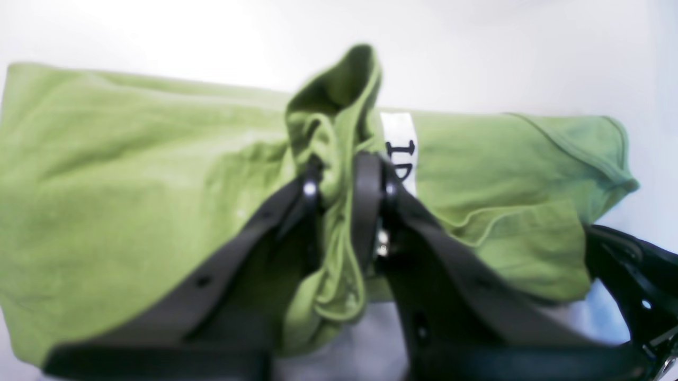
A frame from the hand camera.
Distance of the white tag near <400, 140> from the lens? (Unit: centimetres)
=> 17.9 cm.
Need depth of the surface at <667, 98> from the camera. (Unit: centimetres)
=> The depth is 26.8 cm.
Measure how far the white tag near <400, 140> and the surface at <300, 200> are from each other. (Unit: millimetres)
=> approx 103 mm
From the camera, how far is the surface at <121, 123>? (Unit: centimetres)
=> It's roughly 13.9 cm from the lens.
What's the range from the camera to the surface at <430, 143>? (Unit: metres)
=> The camera is 0.187 m from the surface at <430, 143>.
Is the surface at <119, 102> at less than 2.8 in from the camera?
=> no
